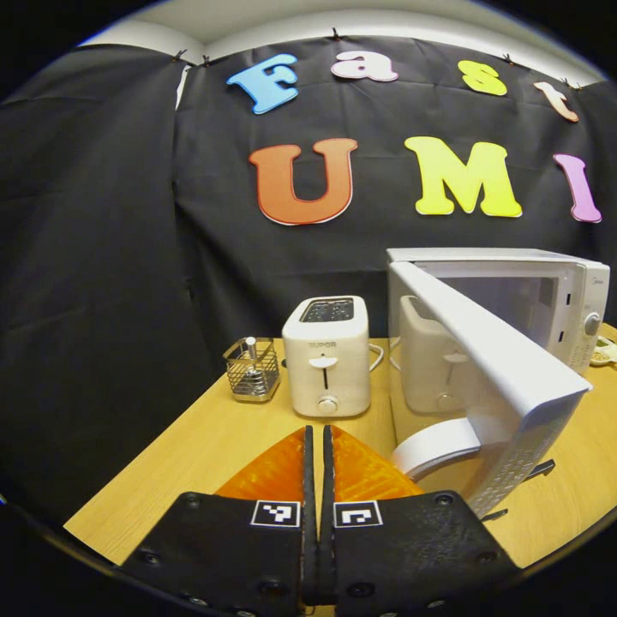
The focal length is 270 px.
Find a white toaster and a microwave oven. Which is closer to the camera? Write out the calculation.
White toaster: pixel (326, 352), depth: about 34.1 cm
Microwave oven: pixel (490, 399), depth: about 9.5 cm
Comparison: 9.5 < 34.1
Answer: microwave oven
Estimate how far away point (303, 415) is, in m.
0.392
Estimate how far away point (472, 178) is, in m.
0.623
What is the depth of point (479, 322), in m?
0.137
